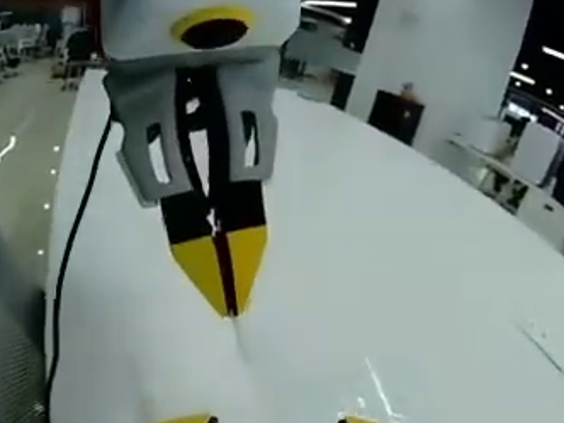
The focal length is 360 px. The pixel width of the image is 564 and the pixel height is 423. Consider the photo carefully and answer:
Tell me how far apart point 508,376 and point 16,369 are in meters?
0.480

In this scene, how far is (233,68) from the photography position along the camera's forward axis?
16.9 cm

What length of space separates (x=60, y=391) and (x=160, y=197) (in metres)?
0.164

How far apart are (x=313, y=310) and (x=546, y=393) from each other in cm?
30.6

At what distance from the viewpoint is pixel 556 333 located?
1.337 feet

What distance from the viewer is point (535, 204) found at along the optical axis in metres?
1.787

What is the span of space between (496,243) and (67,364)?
28.76 inches

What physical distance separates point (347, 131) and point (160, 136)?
0.955 metres

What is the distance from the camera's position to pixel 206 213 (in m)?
0.182

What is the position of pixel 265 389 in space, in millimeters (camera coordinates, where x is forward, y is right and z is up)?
(249, -12, -135)

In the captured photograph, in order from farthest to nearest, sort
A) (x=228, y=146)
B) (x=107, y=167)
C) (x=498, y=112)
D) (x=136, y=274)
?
1. (x=498, y=112)
2. (x=107, y=167)
3. (x=136, y=274)
4. (x=228, y=146)

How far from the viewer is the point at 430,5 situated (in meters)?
1.946

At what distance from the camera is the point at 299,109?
1170 millimetres

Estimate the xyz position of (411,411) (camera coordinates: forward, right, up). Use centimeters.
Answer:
(25.6, 11.2, -16.8)

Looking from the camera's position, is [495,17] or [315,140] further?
[495,17]

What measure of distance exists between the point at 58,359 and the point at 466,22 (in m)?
2.609

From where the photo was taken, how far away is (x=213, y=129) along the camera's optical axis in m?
0.186

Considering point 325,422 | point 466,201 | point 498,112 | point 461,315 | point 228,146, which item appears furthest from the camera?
point 498,112

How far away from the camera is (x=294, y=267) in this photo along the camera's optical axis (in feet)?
1.303

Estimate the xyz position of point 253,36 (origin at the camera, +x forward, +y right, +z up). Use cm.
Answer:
(12.4, -1.0, 6.6)

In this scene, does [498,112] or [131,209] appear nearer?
[131,209]

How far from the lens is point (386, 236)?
1.706ft

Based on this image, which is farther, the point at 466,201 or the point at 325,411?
the point at 466,201
